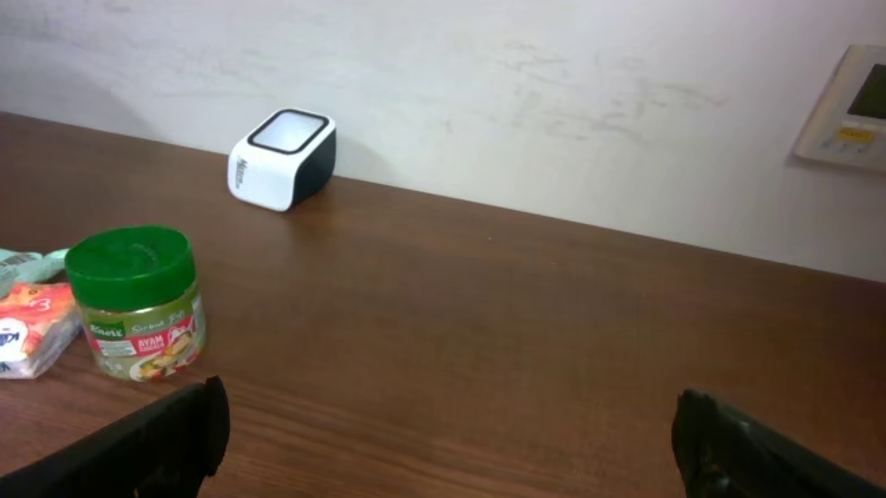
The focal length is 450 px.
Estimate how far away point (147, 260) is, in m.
0.272
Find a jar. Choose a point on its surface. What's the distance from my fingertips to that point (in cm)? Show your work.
Where the fingertips would meet: at (438, 412), depth ≈ 9.5 cm
Jar: at (130, 263), depth ≈ 26.7 cm
Forward = object depth − fingertip depth = 26.7 − 9.5 = 17.2 cm
Right of the fingertips ≈ -18.5 cm
Down from the fingertips ≈ -2.5 cm
Total distance = √(forward² + right² + down²) = √(17.2² + (-18.5)² + (-2.5)²) = 25.4 cm
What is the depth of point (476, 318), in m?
0.405
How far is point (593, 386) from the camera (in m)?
0.351
